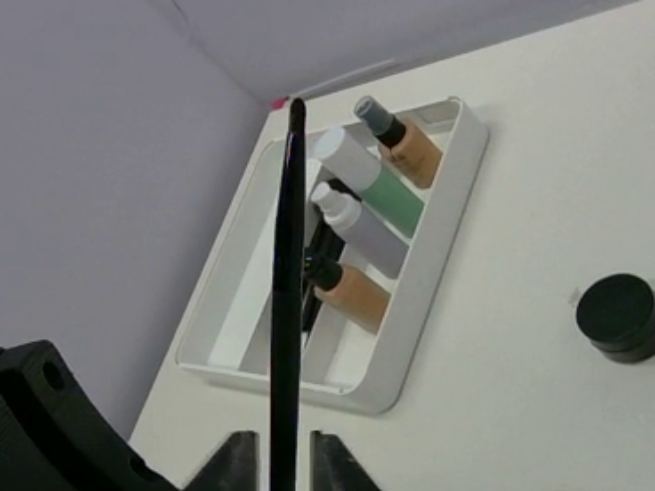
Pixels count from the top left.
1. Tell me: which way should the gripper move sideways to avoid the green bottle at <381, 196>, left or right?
left
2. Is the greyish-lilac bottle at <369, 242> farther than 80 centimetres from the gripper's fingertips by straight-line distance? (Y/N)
N
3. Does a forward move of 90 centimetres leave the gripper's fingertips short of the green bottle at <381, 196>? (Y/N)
N
